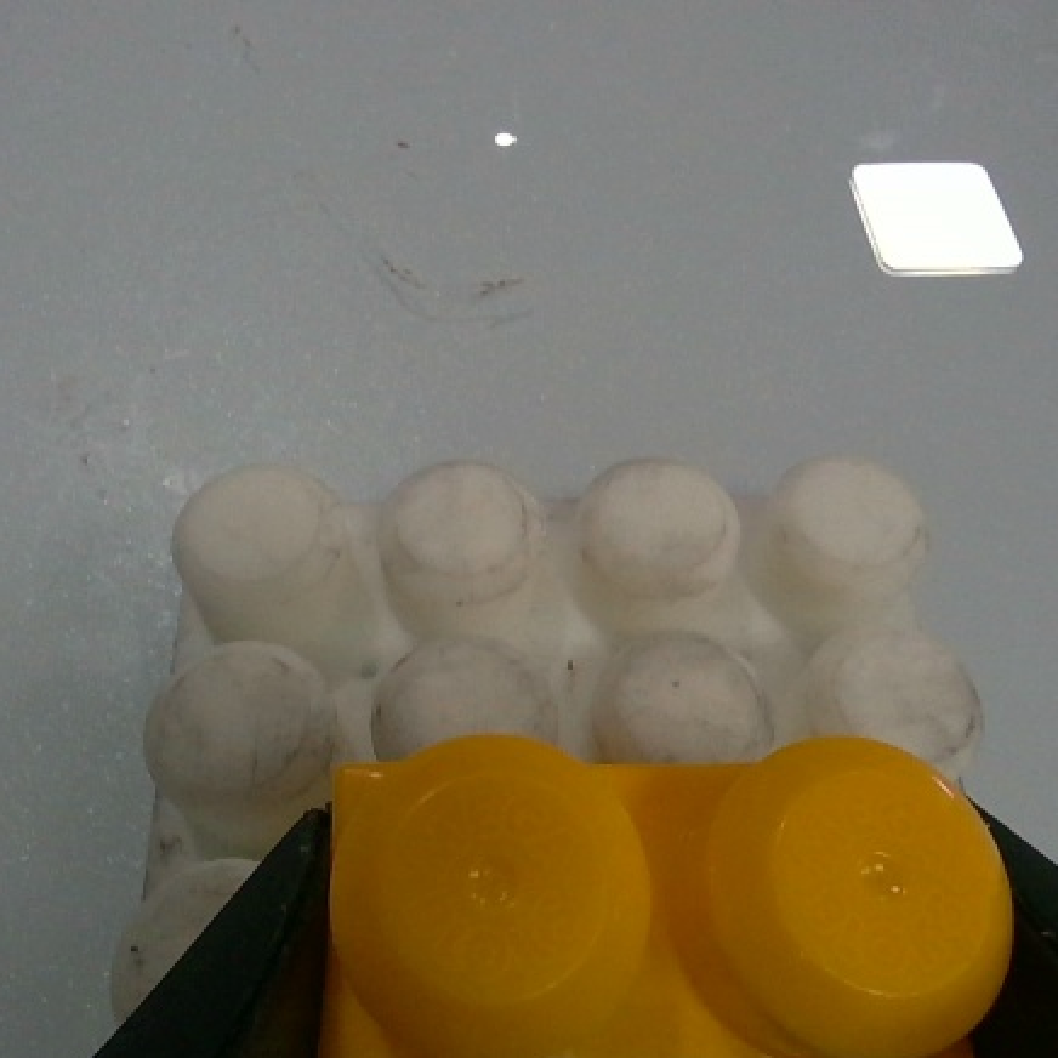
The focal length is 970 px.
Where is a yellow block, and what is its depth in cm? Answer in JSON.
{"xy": [554, 923], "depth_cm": 7.5}
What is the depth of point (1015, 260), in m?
0.222
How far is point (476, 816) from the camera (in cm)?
7.9
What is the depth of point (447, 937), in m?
0.076
